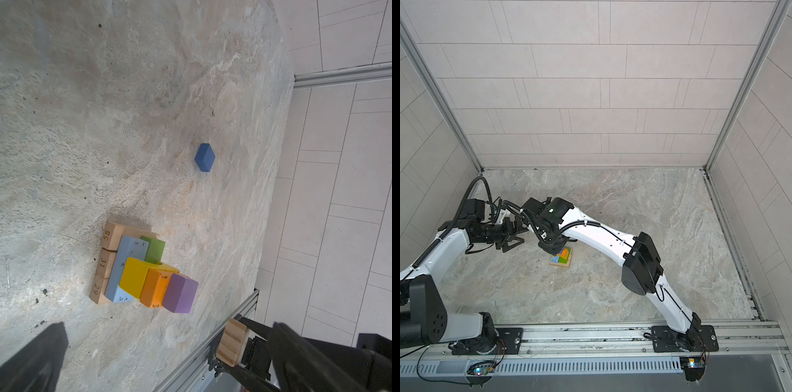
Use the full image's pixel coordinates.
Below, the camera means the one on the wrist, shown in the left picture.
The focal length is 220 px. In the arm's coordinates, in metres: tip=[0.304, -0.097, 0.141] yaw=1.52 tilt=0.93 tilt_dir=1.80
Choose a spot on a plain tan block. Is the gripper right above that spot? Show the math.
Plain tan block: pixel (232, 341)
Spot straight below the gripper: (31, 252)
Offset right in the picture: about 0.082 m
Offset up in the picture: about -0.063 m
Picture right, in the arm's axes = (cos(yaw), sin(yaw)) = (cos(1.52), sin(1.52)) = (0.051, 0.999)
Picture up, in the arm's axes = (-sin(yaw), cos(yaw)) = (-0.999, 0.051)
Move = offset right * picture right + offset up * picture up = 0.082 * (0.051, 0.999) + (-0.063) * (-0.999, 0.051) = (0.067, 0.079) m
Goal = tip + move = (0.304, -0.097) + (0.067, 0.079) = (0.371, -0.018) m
Length of the move = sqrt(0.067^2 + 0.079^2) = 0.104 m
Lined up (within 0.02 m)? 0.104 >= 0.02, so no
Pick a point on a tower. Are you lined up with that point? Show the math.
Tower: pixel (137, 271)
Spot straight below the gripper: (31, 252)
Offset right in the picture: about 0.068 m
Offset up in the picture: about -0.030 m
Picture right, in the arm's axes = (cos(yaw), sin(yaw)) = (cos(1.52), sin(1.52)) = (0.051, 0.999)
Picture up, in the arm's axes = (-sin(yaw), cos(yaw)) = (-0.999, 0.051)
Move = offset right * picture right + offset up * picture up = 0.068 * (0.051, 0.999) + (-0.030) * (-0.999, 0.051) = (0.033, 0.066) m
Goal = tip + move = (0.304, -0.097) + (0.033, 0.066) = (0.337, -0.031) m
Length of the move = sqrt(0.033^2 + 0.066^2) = 0.074 m
Lined up (within 0.02 m)? 0.074 >= 0.02, so no
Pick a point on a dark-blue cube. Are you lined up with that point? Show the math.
Dark-blue cube: pixel (204, 158)
Spot straight below the gripper: (31, 252)
Offset right in the picture: about 0.238 m
Offset up in the picture: about 0.063 m
Picture right, in the arm's axes = (cos(yaw), sin(yaw)) = (cos(1.52), sin(1.52)) = (0.051, 0.999)
Picture up, in the arm's axes = (-sin(yaw), cos(yaw)) = (-0.999, 0.051)
Move = offset right * picture right + offset up * picture up = 0.238 * (0.051, 0.999) + 0.063 * (-0.999, 0.051) = (-0.051, 0.241) m
Goal = tip + move = (0.304, -0.097) + (-0.051, 0.241) = (0.253, 0.144) m
Length of the move = sqrt((-0.051)^2 + 0.241^2) = 0.246 m
Lined up (within 0.02 m)? 0.246 >= 0.02, so no
